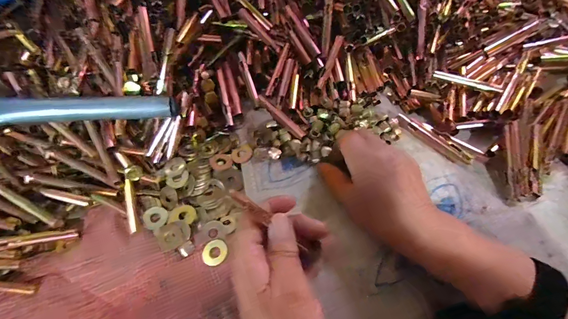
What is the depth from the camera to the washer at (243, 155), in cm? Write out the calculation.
Edges: (232, 159), (252, 149)
True span parallel to the image plane ≈ 2.6 cm
Span in the image = √((252 - 232)² + (159 - 149)²) = 22 px
Focal length ≈ 280 px
Distance = focal length · true span / span in the image = 280 · 2.6 / 22 = 33.1 cm
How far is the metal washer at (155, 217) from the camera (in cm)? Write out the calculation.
Edges: (142, 218), (167, 218)
True span parallel to the image plane ≈ 2.7 cm
Span in the image = 167 - 142 = 25 px
Distance = focal length · true span / span in the image = 280 · 2.7 / 25 = 30.2 cm
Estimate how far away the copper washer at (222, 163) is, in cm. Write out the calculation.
Edges: (209, 162), (233, 162)
True span parallel to the image plane ≈ 2.7 cm
Span in the image = 233 - 209 = 24 px
Distance = focal length · true span / span in the image = 280 · 2.7 / 24 = 31.5 cm
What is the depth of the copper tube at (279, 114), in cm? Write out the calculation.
Edges: (258, 97), (303, 137)
True span parallel to the image plane ≈ 7.2 cm
Span in the image = √((303 - 258)² + (137 - 97)²) = 60 px
Distance = focal length · true span / span in the image = 280 · 7.2 / 60 = 33.6 cm
